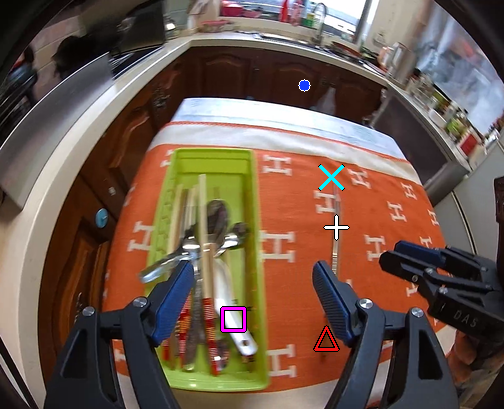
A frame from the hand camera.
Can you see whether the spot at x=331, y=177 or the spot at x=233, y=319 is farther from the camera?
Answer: spot at x=331, y=177
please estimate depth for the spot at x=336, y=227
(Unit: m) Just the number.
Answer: 0.280
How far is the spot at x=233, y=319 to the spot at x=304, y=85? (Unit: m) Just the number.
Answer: 1.062
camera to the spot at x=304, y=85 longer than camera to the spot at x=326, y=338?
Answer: yep
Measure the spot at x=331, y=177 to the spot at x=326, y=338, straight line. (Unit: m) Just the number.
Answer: 0.268
